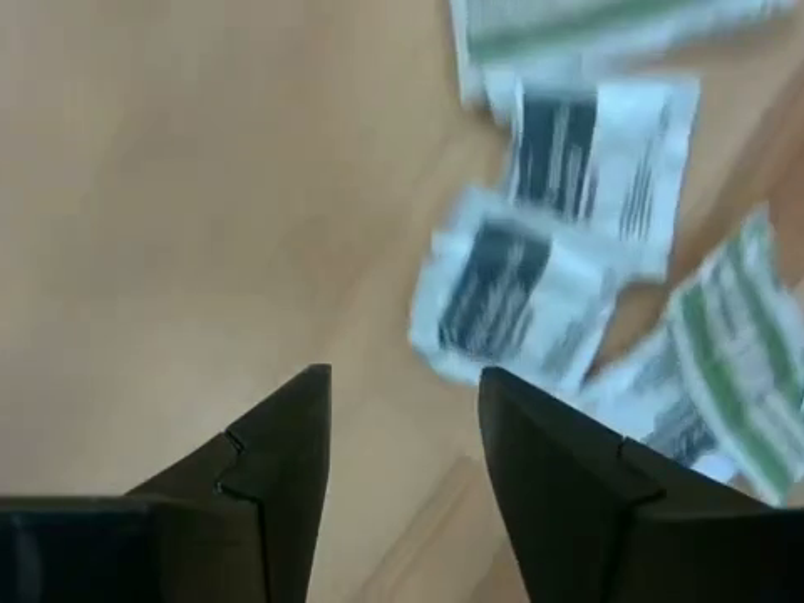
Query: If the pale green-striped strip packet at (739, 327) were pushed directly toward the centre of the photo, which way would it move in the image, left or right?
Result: left
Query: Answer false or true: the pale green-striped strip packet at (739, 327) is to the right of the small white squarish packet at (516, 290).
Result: true
